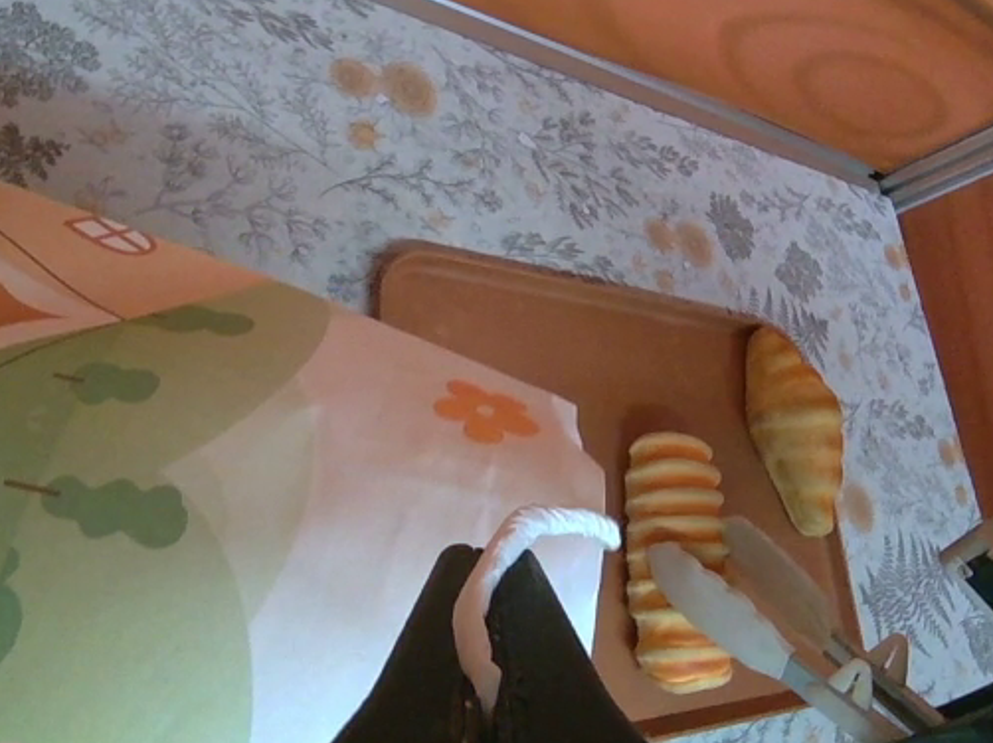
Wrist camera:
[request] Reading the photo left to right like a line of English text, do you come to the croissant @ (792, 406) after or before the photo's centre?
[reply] after
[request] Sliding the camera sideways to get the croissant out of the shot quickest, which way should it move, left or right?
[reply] left
